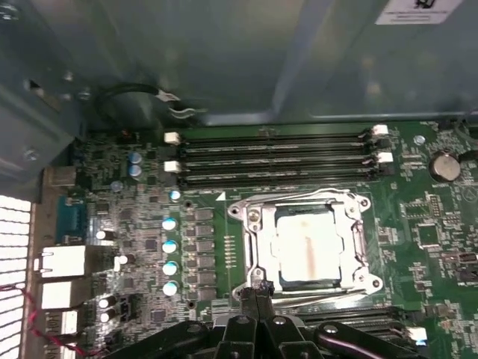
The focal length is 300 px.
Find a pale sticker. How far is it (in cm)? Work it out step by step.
Pixel: (400, 11)
Opposite edges: (382, 12), (451, 12)
Size in the image = 451 − 382 = 69 px
Actual size ≈ 3.0 cm
Distance = focal length × actual size / size in the image = 300 × 3.0 / 69 = 13.0 cm
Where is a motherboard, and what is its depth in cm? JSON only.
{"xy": [354, 216], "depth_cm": 20.7}
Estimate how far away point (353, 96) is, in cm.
19.2
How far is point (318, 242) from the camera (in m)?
0.200
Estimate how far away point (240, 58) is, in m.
0.151
